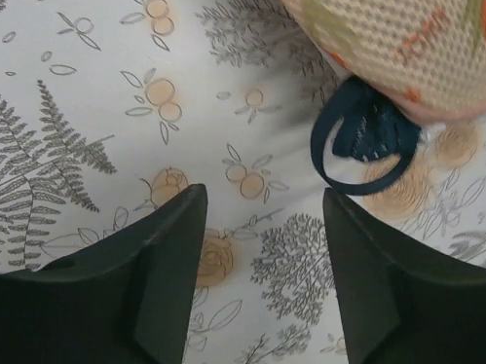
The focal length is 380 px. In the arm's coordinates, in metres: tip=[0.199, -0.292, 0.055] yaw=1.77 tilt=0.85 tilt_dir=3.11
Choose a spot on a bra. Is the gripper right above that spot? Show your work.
Bra: pixel (362, 141)
Going straight down, the gripper lands at: (245, 182)
Error right in the picture: about 0.035 m
Error up in the picture: about 0.022 m
Picture right, in the arm's axes = (cos(yaw), sin(yaw)) = (cos(1.77), sin(1.77)) = (-0.198, 0.980)
Picture up, in the arm's axes = (-sin(yaw), cos(yaw)) = (-0.980, -0.198)
Move = error right * picture right + error up * picture up = 0.035 * (-0.198, 0.980) + 0.022 * (-0.980, -0.198) = (-0.028, 0.030) m
Target = tip + move = (0.199, -0.292) + (-0.028, 0.030) = (0.171, -0.262) m
Distance to move = sqrt((-0.028)^2 + 0.030^2) = 0.041 m
Lined up (within 0.02 m)? 0.041 >= 0.02, so no
